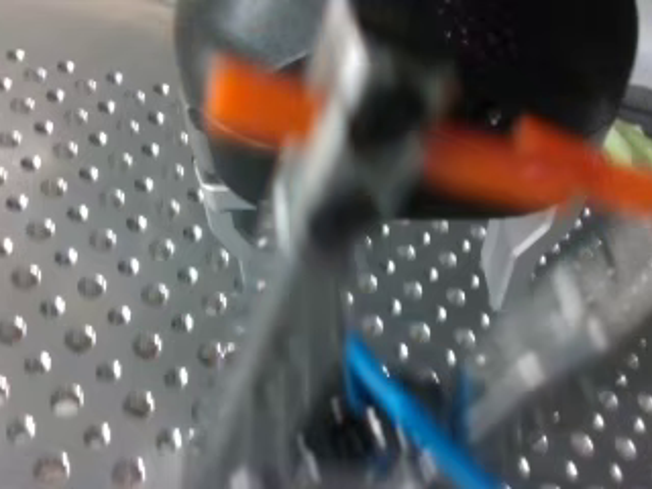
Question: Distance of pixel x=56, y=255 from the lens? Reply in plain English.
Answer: Seen from the camera, pixel x=56, y=255 lies at a depth of 0.211 meters.

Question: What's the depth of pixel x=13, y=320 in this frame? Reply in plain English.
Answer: Pixel x=13, y=320 lies at roughly 0.192 meters from the camera.

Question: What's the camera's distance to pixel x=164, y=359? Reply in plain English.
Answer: Pixel x=164, y=359 lies at roughly 0.198 meters from the camera.

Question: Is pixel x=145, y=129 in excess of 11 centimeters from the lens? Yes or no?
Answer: yes

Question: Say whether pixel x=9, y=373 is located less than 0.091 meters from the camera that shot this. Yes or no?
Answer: no

